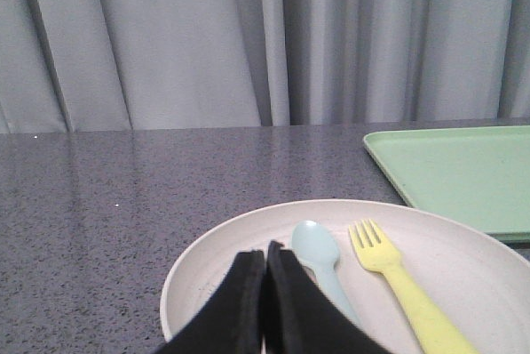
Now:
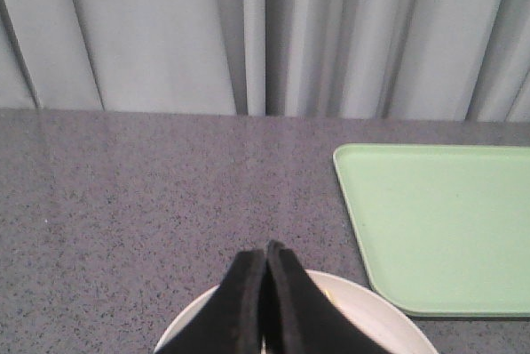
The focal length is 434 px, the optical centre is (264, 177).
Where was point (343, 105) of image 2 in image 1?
[368, 112]
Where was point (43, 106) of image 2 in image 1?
[74, 129]
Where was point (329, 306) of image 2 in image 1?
on the gripper
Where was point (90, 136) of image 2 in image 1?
[119, 146]
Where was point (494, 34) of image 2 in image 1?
[512, 28]
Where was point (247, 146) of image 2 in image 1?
[274, 144]
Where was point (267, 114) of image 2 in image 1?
[292, 124]
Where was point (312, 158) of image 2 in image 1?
[342, 147]
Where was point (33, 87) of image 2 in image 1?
[66, 113]
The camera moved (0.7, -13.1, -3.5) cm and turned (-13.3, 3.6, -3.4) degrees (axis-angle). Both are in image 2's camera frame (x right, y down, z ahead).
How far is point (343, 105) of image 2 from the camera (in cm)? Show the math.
Match in image 1: (368, 112)
Lens distortion: small
Corrected for the turn = (368, 112) rotated by (13.3, -3.6, 3.4) degrees = (352, 11)
Shift in y = 11 - 105 = -94 px
Pixels from centre = 11 - 177 = -166 px
Depth = (focal length · move down - pixels from centre · move ahead) / shift = (434 · (-13.1) - (-166) · (-3.5)) / (-94) = (-5685.4 - 581) / (-94) = -6266.4 / (-94) = 66.7 cm
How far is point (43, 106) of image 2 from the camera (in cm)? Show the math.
Match in image 1: (74, 129)
Lens distortion: small
Corrected for the turn = (74, 129) rotated by (13.3, -3.6, 3.4) degrees = (35, 6)
Shift in y = 6 - 106 = -100 px
Pixels from centre = 6 - 177 = -171 px
Depth = (focal length · move down - pixels from centre · move ahead) / shift = (434 · (-13.1) - (-171) · (-3.5)) / (-100) = (-5685.4 - 598.5) / (-100) = -6283.9 / (-100) = 62.8 cm
